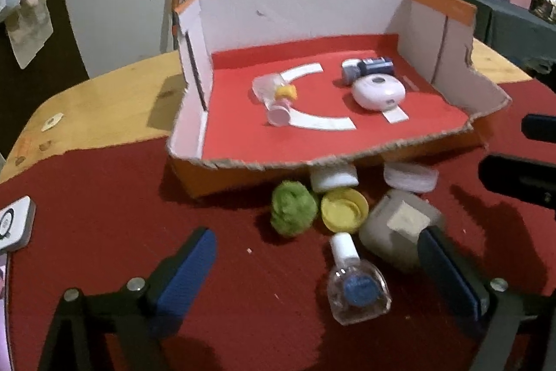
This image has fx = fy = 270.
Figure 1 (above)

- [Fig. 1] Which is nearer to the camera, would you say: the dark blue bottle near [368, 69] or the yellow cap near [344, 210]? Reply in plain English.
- From the camera's viewpoint, the closer of the dark blue bottle near [368, 69] and the yellow cap near [344, 210] is the yellow cap.
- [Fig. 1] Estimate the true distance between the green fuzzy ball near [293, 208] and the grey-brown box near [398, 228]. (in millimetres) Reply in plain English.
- As the crow flies, the green fuzzy ball near [293, 208] to the grey-brown box near [398, 228] is 63 millimetres.
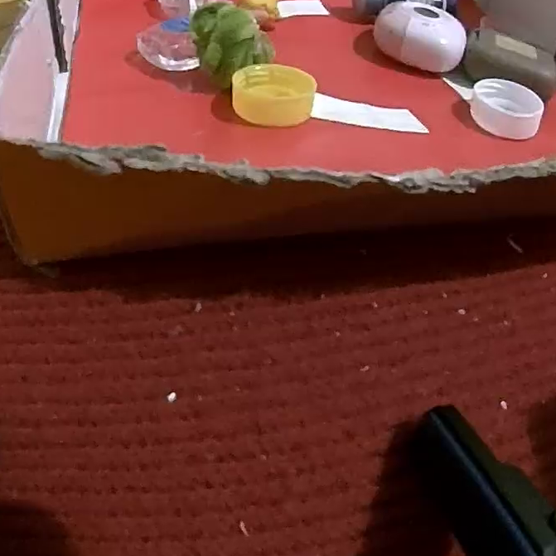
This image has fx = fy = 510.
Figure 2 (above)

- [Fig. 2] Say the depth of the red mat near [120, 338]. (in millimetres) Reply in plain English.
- From the lens, the red mat near [120, 338] is about 126 millimetres away.
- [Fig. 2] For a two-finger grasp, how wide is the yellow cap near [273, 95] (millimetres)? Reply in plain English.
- The breadth of the yellow cap near [273, 95] is about 30 millimetres.
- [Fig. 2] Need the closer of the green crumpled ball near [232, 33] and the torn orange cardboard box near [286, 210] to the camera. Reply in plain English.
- Checking the green crumpled ball near [232, 33] against the torn orange cardboard box near [286, 210], the one with less depth is the torn orange cardboard box.
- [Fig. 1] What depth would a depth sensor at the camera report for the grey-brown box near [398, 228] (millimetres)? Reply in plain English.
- The grey-brown box near [398, 228] has a depth from the camera of 149 millimetres.
